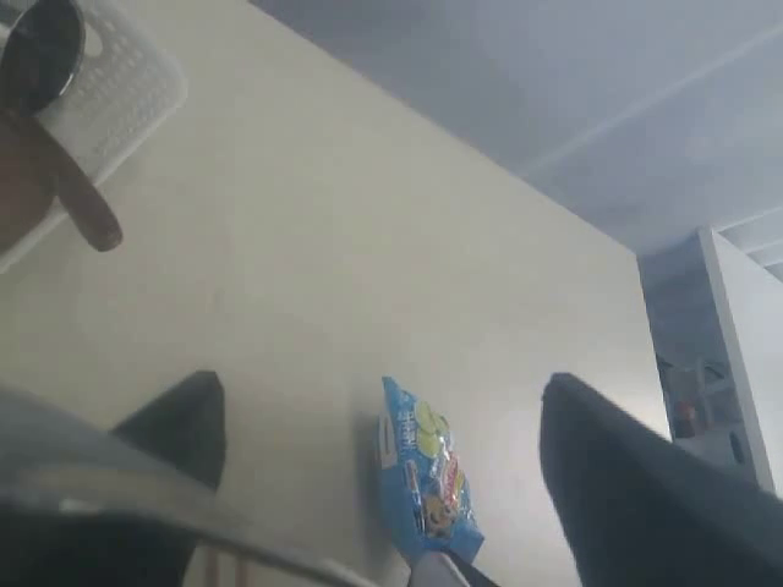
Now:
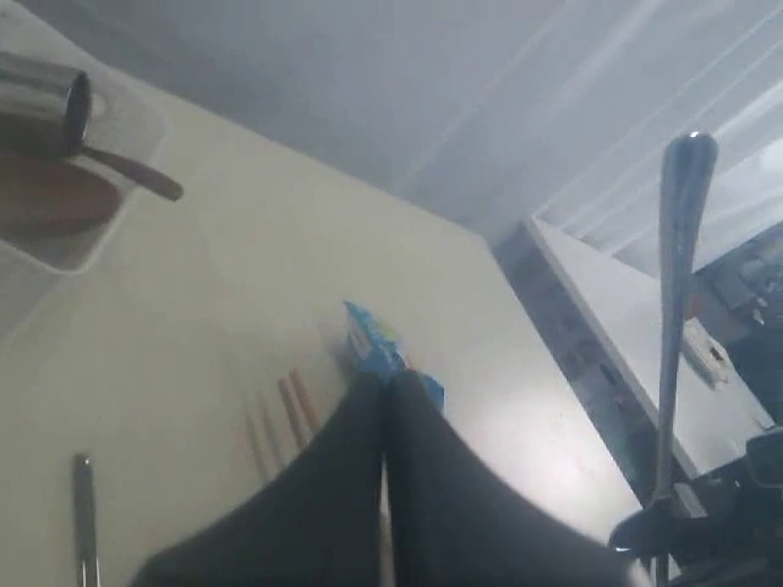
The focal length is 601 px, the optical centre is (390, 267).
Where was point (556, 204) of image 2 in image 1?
[749, 223]
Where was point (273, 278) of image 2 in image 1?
[310, 306]
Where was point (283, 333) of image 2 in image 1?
[292, 394]
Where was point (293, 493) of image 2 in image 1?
on the gripper
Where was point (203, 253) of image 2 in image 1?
[218, 262]
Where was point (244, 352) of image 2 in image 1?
hidden
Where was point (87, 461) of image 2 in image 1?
out of view
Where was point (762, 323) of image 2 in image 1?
out of view
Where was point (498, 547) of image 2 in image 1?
on the gripper
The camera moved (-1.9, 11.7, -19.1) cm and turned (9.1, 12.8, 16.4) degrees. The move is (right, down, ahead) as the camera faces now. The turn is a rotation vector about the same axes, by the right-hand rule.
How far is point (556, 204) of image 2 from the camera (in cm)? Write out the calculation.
Match in image 1: (749, 223)
Lens distortion: small
Without the rotation = (749, 223) rotated by (-9.1, -12.8, -16.4) degrees = (574, 246)
Disparity in y = 246 - 204 = 42 px
Pixels from centre = 246 - 267 = -21 px
Depth = (focal length × move down - pixels from centre × move ahead) / disparity = (601 × 11.7 - (-21) × (-19.1)) / 42 = (7031.7 - 401.1) / 42 = 6630.6 / 42 = 157.9 cm
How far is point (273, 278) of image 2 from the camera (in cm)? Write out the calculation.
Match in image 1: (310, 306)
Lens distortion: small
Without the rotation = (310, 306) rotated by (-9.1, -12.8, -16.4) degrees = (194, 451)
Disparity in y = 451 - 278 = 173 px
Pixels from centre = 451 - 267 = 184 px
Depth = (focal length × move down - pixels from centre × move ahead) / disparity = (601 × 11.7 - 184 × (-19.1)) / 173 = (7031.7 - (-3514.4)) / 173 = 10546.1 / 173 = 61.0 cm
